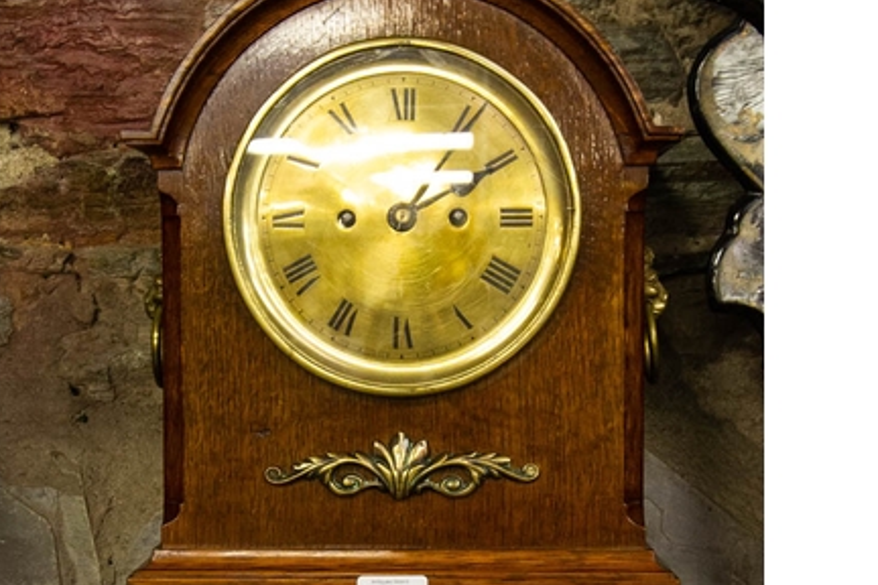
**Question:** Distance, the brass clock dial at pixel (403, 218) to the oak clock case at pixel (401, 319)?
**Answer:** Taking depth into account, the brass clock dial at pixel (403, 218) and the oak clock case at pixel (401, 319) are 5 centimeters apart.

**Question:** In the real world, how long is the decorative brass scroll ornament at pixel (403, 470)?
**Answer:** Measured end to end, the decorative brass scroll ornament at pixel (403, 470) is approximately 15 centimeters.

**Question:** What's the brass clock dial at pixel (403, 218)'s width?
**Answer:** The physical width of the brass clock dial at pixel (403, 218) comes out to 19 centimeters.

**Question:** From the camera, how far is the decorative brass scroll ornament at pixel (403, 470)?
**Answer:** The distance between the camera and the decorative brass scroll ornament at pixel (403, 470) comes out to 97 centimeters.

